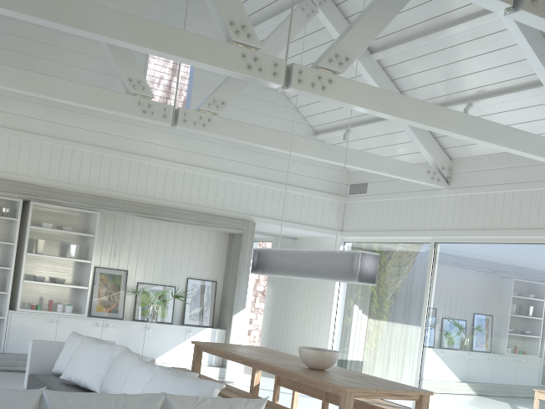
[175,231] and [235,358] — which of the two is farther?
[175,231]

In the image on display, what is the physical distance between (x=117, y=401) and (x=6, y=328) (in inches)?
224

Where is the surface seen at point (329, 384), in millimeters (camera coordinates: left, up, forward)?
(-462, -1448, 5868)

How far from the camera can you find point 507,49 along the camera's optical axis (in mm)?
8061

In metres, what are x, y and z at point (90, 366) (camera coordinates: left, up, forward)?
(1.77, -1.58, 7.00)

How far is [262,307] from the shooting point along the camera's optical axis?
15.1 metres

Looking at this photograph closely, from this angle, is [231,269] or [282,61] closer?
[282,61]

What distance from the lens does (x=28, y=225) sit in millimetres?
9475

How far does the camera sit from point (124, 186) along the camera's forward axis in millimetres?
10123

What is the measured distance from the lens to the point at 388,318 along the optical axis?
1073 cm

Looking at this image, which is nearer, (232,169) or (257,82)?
(257,82)

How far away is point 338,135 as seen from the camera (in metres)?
11.3

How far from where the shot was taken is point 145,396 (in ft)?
14.2

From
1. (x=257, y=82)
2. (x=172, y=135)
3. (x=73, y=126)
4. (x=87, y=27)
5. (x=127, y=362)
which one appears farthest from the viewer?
(x=172, y=135)

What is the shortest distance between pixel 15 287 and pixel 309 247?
5105mm

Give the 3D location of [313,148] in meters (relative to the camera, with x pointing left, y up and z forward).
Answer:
(-0.49, 0.66, 8.95)

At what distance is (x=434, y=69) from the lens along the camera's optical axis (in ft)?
29.5

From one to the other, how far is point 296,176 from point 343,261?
5.08 meters

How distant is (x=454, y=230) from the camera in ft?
32.1

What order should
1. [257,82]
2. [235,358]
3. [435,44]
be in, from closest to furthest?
[257,82] → [235,358] → [435,44]

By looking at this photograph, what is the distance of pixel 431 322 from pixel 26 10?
6.82m

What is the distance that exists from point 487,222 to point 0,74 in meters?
5.94

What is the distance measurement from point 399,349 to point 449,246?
1.67m
